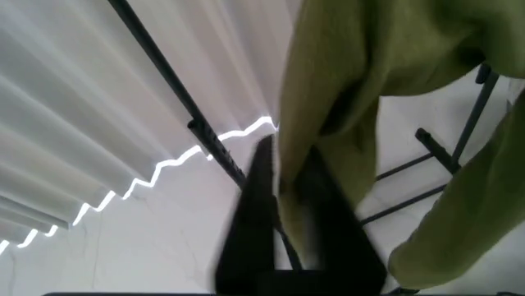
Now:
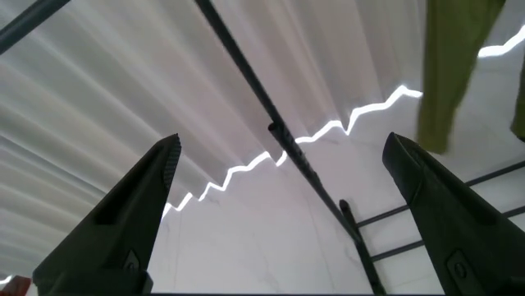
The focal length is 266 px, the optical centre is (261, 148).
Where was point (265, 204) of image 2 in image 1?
[195, 200]
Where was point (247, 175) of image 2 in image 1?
[176, 170]
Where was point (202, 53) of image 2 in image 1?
[122, 38]
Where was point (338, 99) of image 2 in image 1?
[269, 96]
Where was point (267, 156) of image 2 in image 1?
[198, 150]
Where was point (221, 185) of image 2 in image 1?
[148, 181]
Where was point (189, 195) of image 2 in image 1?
[112, 193]
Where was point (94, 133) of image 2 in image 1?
out of view
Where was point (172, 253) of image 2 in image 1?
[90, 258]
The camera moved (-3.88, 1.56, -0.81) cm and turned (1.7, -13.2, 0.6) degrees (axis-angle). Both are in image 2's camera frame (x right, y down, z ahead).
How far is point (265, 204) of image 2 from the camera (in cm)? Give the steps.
Same point in image 1: (195, 200)
Lens distortion: small
With the camera's turn undone = (195, 200) rotated by (-1.7, 13.2, -0.6) degrees = (258, 207)
Shift in x = 258 - 265 = -7 px, too small to triangulate
Depth by eye ≈ 139.3 cm
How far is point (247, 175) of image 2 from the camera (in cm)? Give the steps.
Same point in image 1: (176, 170)
Lens distortion: small
With the camera's turn undone = (176, 170) rotated by (-1.7, 13.2, -0.6) degrees = (240, 177)
Shift in x = 240 - 247 = -7 px, too small to triangulate
Depth by eye ≈ 157.8 cm
